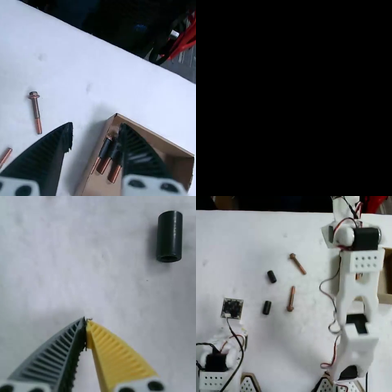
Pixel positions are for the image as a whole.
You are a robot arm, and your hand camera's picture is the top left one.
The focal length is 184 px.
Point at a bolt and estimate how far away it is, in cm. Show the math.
Pixel: (35, 111)
Edge pixels: (33, 91), (36, 133)
Size in the image = √((36 − 33)² + (133 − 91)²) = 42 px
True size ≈ 7.1 cm
Distance from the camera = focal length × true size / size in the image = 184 × 7.1 / 42 = 31.1 cm
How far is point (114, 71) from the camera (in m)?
0.382
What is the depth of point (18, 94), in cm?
32.6
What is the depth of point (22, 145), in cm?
30.2
